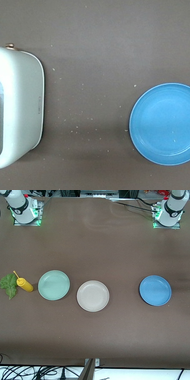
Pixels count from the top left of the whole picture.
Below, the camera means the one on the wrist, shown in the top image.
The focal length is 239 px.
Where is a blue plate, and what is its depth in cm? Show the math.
Location: (169, 124)
Opposite edges: (171, 83), (171, 165)
Span in pixels = 165 - 83 = 82 px
True span ≈ 19.9 cm
Distance = focal length × true span / span in pixels = 239 × 19.9 / 82 = 58.0 cm
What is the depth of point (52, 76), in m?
0.564
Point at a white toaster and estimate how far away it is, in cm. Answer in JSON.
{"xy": [16, 105], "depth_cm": 41.6}
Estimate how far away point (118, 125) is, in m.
0.583
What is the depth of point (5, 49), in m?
0.415
